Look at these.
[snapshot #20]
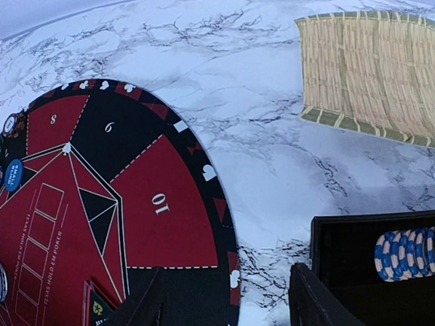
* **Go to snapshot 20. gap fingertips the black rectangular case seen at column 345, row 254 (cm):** 11.2
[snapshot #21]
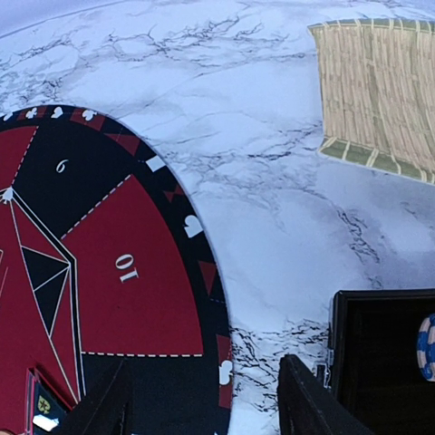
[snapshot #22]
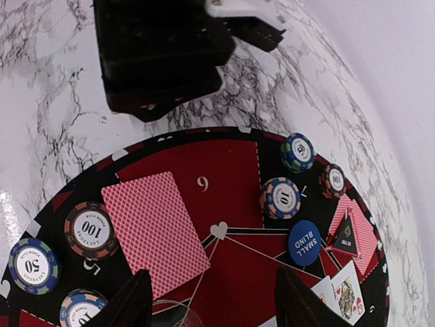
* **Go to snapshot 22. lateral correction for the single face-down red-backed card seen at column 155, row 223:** left
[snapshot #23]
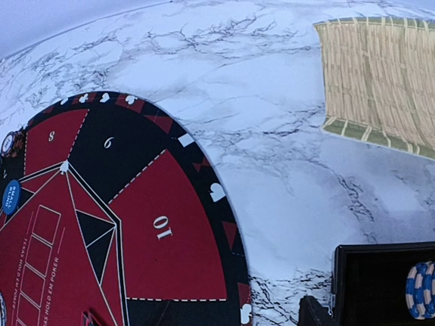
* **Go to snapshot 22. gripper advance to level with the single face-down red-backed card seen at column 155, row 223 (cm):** 7.1
